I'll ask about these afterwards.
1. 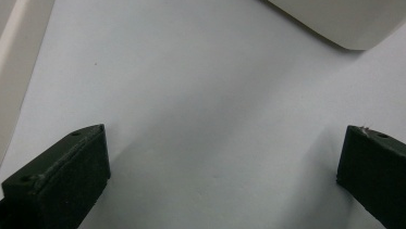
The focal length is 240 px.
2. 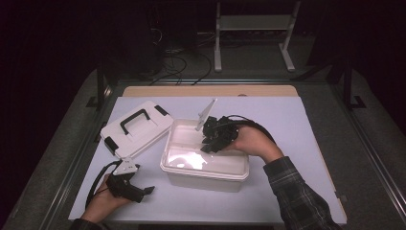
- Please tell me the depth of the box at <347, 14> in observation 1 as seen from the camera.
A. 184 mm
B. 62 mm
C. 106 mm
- C. 106 mm
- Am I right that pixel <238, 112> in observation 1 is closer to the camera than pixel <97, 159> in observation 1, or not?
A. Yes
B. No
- B. No
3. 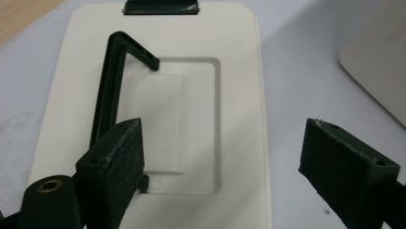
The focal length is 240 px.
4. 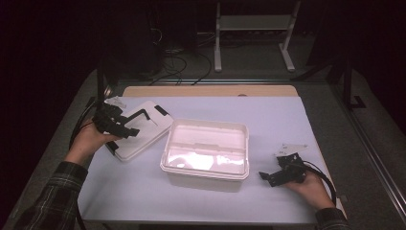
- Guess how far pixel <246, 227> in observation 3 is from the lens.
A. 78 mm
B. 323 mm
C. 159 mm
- C. 159 mm
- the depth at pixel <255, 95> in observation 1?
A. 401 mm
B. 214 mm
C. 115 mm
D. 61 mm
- C. 115 mm
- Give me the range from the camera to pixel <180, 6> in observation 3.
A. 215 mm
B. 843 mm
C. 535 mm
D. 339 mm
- A. 215 mm
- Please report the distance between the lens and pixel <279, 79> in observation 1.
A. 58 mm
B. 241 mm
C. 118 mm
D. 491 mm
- C. 118 mm
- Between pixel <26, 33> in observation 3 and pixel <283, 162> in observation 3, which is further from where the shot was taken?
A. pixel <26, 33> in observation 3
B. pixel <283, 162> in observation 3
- A. pixel <26, 33> in observation 3
